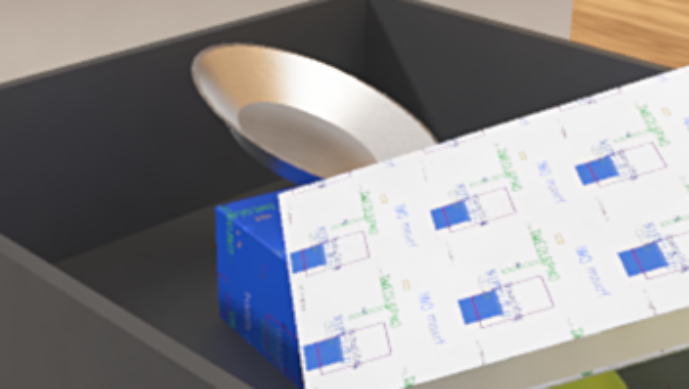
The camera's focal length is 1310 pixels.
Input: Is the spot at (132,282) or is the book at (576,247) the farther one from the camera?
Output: The spot at (132,282), it's more distant.
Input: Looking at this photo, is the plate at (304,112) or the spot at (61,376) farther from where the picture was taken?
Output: It's the plate at (304,112).
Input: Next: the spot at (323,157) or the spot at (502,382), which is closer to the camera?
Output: It's the spot at (502,382).
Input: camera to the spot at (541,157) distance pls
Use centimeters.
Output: I'd say 56.2 cm.
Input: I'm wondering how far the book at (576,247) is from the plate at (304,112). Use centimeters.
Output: Estimated: 27.6 cm.
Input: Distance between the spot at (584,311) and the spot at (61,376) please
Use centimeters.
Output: They're about 20.9 cm apart.
